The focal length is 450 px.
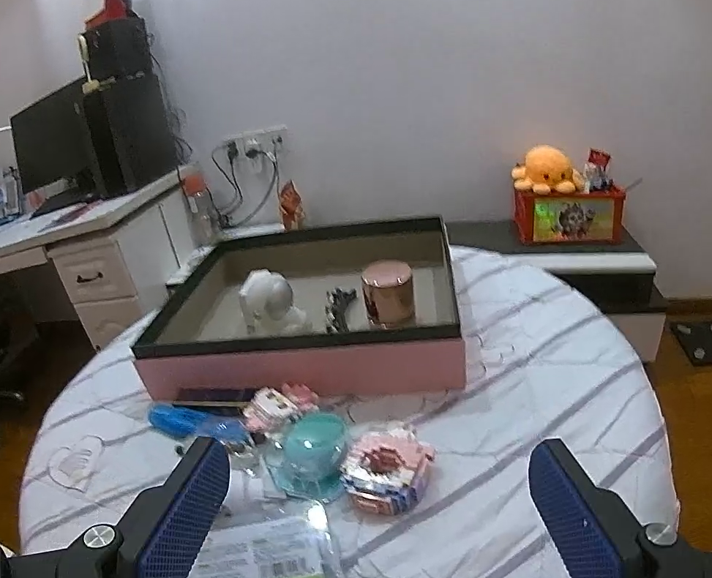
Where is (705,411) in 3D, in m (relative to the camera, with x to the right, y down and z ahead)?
(1.074, 0.355, 1.046)

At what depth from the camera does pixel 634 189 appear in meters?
1.328

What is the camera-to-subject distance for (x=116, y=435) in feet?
1.117

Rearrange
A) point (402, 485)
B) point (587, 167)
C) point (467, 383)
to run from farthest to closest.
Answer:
point (587, 167)
point (467, 383)
point (402, 485)

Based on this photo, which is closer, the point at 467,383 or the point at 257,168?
the point at 467,383

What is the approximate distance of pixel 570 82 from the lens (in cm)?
121.9

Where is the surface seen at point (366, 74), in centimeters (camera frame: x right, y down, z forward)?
(2.9, -68.9, 133.2)

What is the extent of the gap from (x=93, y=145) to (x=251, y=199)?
61.0 centimetres

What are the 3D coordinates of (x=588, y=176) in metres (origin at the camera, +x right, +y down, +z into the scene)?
(0.754, -0.382, 1.310)

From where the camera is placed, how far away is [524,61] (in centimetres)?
122.1

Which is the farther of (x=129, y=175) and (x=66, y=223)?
(x=129, y=175)

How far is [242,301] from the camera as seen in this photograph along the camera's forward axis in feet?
1.337

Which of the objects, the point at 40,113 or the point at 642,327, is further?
the point at 40,113

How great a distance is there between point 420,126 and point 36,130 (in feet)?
4.913

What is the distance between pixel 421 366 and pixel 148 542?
0.279 meters

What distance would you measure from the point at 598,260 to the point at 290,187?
0.955 metres

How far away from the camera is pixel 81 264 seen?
1188mm

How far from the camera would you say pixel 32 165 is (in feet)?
4.853

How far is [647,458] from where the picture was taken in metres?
0.237

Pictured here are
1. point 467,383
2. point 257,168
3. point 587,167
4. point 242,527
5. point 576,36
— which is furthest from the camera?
point 257,168

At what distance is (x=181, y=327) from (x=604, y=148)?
1409 millimetres

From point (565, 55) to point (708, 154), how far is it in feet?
2.095

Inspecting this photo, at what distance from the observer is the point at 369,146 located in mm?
1446
